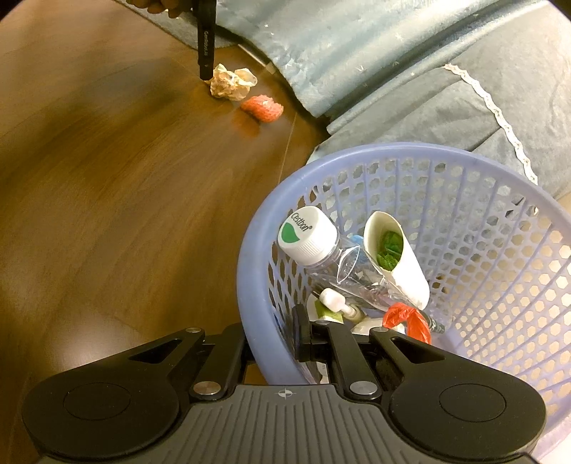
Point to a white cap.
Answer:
(311, 237)

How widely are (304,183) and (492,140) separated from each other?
0.400 m

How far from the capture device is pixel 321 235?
12.7cm

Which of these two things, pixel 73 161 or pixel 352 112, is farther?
pixel 352 112

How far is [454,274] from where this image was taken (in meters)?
0.203

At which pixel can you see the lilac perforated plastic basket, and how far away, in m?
(464, 214), 0.180 m

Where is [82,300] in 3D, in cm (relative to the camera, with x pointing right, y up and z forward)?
(-12.3, -3.5, 12.7)

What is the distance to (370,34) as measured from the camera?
1.657 feet

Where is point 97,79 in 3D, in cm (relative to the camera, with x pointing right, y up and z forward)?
(-20.6, 18.2, 19.9)

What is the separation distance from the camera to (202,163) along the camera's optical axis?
26.5 centimetres

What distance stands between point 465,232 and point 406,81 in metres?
0.484

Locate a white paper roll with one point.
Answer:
(396,264)

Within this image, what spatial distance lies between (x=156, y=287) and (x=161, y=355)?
0.115 meters

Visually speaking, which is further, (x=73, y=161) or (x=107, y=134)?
(x=107, y=134)

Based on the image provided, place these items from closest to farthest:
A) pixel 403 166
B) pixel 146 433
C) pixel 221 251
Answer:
pixel 146 433, pixel 403 166, pixel 221 251

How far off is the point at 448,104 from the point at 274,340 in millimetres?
479

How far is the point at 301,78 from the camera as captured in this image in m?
0.642

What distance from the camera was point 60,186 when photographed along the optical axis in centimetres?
13.9

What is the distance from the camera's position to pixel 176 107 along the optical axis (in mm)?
277

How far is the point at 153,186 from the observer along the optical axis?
0.206 meters
